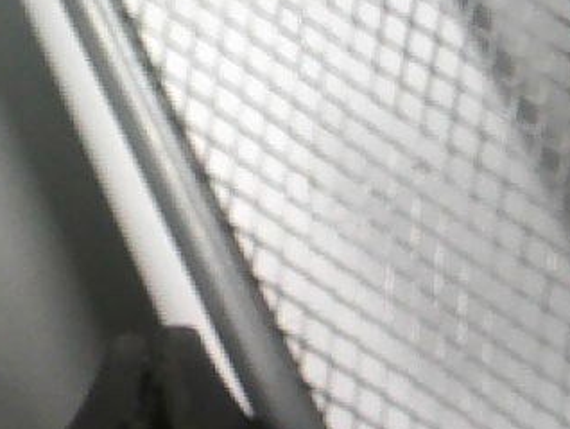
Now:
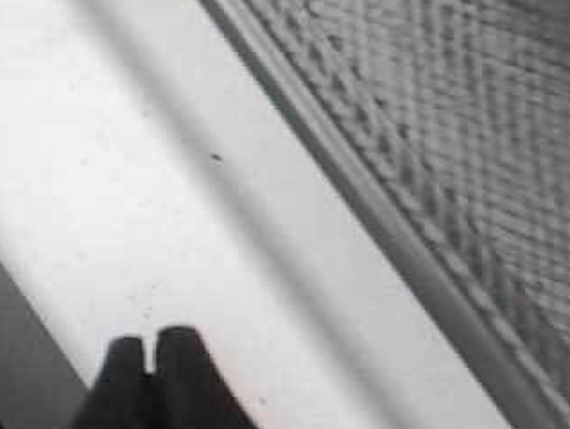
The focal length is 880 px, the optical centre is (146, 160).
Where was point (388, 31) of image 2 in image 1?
out of view
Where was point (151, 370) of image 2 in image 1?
on the gripper
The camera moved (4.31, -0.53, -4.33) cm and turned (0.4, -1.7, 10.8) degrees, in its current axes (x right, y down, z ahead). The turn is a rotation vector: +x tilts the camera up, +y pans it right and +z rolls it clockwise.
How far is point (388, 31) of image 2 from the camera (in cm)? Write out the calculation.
Same point in image 1: out of view, so can't triangulate
Depth: about 23.7 cm
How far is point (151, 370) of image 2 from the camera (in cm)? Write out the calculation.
Same point in image 1: it moves with the camera, so can't triangulate
Depth: about 10.5 cm
